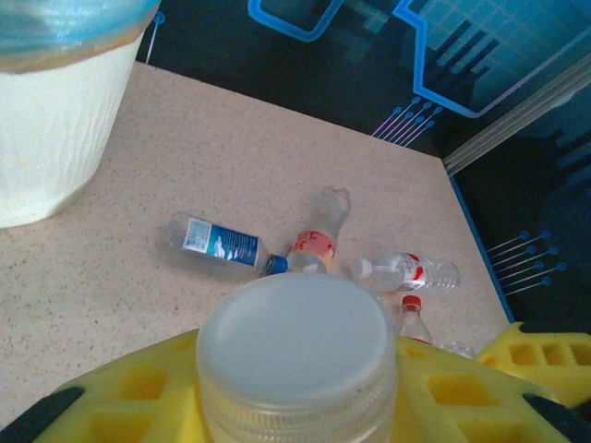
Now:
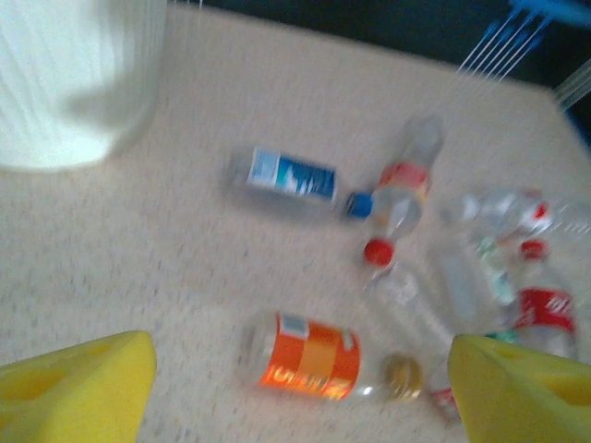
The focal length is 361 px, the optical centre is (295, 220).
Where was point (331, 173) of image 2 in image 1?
[255, 240]
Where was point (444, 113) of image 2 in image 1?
[356, 177]
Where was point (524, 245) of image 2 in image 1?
[405, 298]
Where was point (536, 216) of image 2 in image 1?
[415, 275]
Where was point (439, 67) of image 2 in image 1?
[355, 134]
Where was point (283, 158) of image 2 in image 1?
[214, 227]
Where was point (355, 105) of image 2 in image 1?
[280, 168]
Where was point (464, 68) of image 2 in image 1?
[374, 137]
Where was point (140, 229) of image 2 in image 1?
[79, 287]
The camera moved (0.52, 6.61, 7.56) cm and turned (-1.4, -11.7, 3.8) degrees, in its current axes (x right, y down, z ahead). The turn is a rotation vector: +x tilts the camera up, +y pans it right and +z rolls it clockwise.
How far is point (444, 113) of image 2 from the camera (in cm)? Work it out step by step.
In image 1: (356, 177)
Lens distortion: small
With the camera's turn undone = (356, 177) rotated by (1.4, 11.7, -3.8) degrees = (432, 159)
Parallax in y = 159 - 113 = 46 px
Pixels from centre = 159 - 220 = -61 px
Depth = (focal length · move down - pixels from centre · move ahead) / parallax = (361 · 6.61 - (-61) · 7.56) / 46 = (2386.21 - (-461.16)) / 46 = 2847.37 / 46 = 61.9 cm
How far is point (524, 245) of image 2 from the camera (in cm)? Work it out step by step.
In image 1: (405, 298)
Lens distortion: small
With the camera's turn undone = (405, 298) rotated by (1.4, 11.7, -3.8) degrees = (497, 285)
Parallax in y = 285 - 245 = 40 px
Pixels from centre = 285 - 220 = 65 px
Depth = (focal length · move down - pixels from centre · move ahead) / parallax = (361 · 6.61 - 65 · 7.56) / 40 = (2386.21 - 491.4) / 40 = 1894.81 / 40 = 47.4 cm
